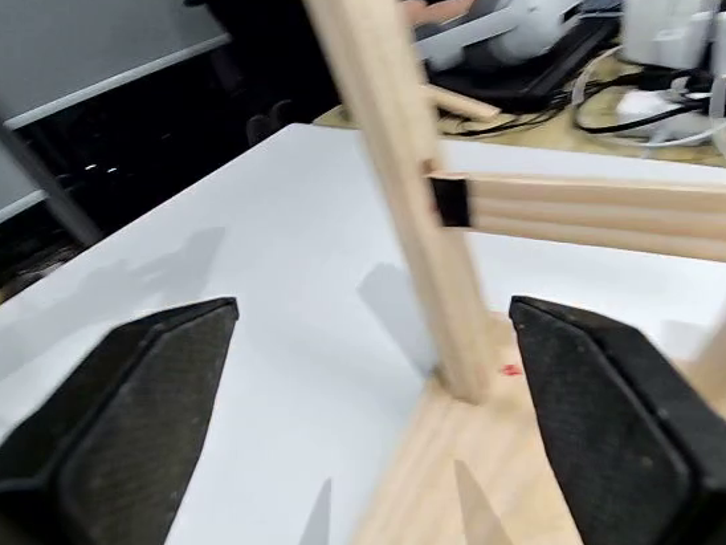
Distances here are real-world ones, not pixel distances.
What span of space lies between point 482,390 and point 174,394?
0.18 metres

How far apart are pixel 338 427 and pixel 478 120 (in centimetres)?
44.5

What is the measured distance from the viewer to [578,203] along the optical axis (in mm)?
144

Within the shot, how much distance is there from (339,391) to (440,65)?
554mm

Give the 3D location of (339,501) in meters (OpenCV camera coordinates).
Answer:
(-0.012, 0.121, 0.209)

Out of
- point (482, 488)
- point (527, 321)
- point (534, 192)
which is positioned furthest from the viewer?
point (482, 488)

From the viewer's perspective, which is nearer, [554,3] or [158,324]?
[158,324]

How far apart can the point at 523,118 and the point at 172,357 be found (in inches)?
21.10

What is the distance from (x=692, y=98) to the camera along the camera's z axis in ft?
1.22

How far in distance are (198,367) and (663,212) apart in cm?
14.7

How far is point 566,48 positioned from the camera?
1.910 ft

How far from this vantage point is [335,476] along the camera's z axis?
220mm

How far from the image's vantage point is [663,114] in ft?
1.26

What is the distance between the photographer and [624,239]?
5.54 inches

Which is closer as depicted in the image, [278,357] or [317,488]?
[317,488]

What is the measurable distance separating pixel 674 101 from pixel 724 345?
355 millimetres

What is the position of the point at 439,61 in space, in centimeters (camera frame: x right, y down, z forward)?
(11.6, -31.8, 61.3)

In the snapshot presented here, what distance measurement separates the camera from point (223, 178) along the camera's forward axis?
0.58 m

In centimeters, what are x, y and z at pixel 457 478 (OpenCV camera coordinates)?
(4.6, 9.9, 19.1)

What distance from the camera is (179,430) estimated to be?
0.07 m

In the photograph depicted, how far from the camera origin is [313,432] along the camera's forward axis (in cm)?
24.3

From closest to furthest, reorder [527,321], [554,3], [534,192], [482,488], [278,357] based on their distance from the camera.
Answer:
[527,321] → [534,192] → [482,488] → [278,357] → [554,3]

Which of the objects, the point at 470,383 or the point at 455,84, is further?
the point at 455,84
